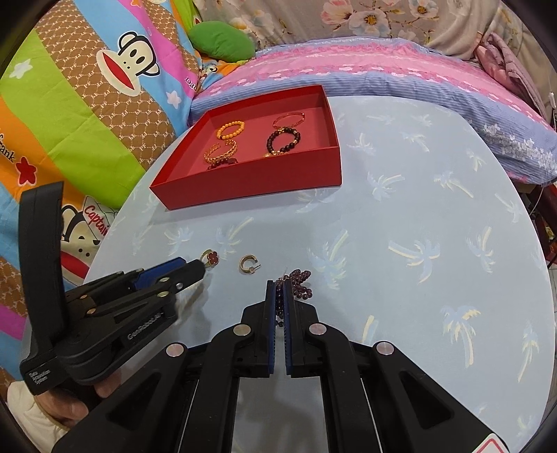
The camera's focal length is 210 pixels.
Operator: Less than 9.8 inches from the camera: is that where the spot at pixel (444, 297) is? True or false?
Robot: True.
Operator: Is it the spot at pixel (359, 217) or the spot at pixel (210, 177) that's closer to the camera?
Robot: When the spot at pixel (359, 217) and the spot at pixel (210, 177) are compared by distance to the camera, the closer is the spot at pixel (359, 217).
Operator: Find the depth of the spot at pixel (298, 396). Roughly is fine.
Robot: In this image, the depth of the spot at pixel (298, 396) is roughly 5 inches.
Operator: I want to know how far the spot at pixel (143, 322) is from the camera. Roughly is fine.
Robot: The spot at pixel (143, 322) lies at roughly 4 inches from the camera.
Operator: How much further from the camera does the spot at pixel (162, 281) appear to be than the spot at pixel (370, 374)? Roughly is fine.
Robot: The additional distance from the camera to the spot at pixel (162, 281), beyond the spot at pixel (370, 374), is 3 inches.
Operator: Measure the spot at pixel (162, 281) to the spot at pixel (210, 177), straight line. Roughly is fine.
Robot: As the crow flies, the spot at pixel (162, 281) to the spot at pixel (210, 177) is 5 inches.
